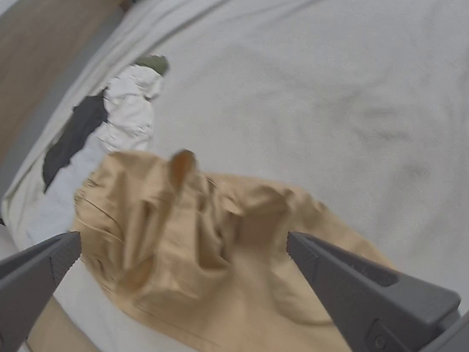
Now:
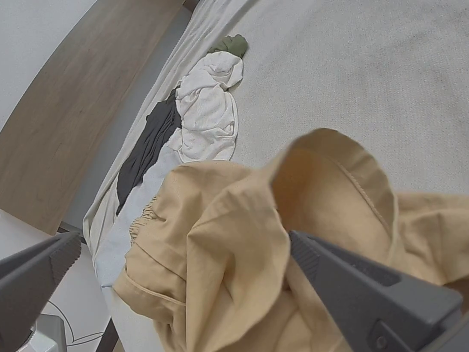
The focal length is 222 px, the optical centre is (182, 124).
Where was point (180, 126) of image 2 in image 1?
[106, 121]
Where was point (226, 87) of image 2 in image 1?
[147, 97]
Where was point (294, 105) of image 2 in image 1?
[191, 120]
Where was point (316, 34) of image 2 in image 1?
[216, 74]
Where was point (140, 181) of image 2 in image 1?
[67, 164]
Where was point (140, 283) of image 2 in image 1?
[89, 223]
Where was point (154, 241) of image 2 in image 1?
[97, 196]
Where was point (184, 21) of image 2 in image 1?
[116, 21]
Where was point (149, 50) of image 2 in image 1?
[80, 42]
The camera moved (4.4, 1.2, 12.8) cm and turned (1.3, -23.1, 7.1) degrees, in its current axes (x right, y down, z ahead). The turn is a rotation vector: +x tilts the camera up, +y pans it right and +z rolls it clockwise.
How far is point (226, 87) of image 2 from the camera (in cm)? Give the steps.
Match in image 1: (147, 97)
Lens distortion: small
Without the rotation = (147, 97) rotated by (-1.3, 23.1, -7.1) degrees = (235, 101)
Disparity in y = 101 - 87 = 14 px
Pixels from centre = 101 - 124 = -23 px
Depth = (focal length * move down - pixels from centre * move ahead) / disparity = (222 * 1.2 - (-23) * 12.8) / 14 = (266.4 - (-294.4)) / 14 = 560.8 / 14 = 40.1 cm
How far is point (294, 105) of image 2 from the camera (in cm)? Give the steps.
Match in image 1: (191, 120)
Lens distortion: too large to triangulate
Depth ≈ 25.4 cm
